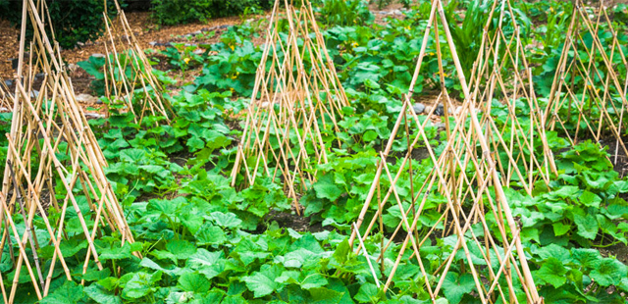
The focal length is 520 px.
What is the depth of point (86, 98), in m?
4.484
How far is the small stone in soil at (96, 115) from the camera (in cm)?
391.6
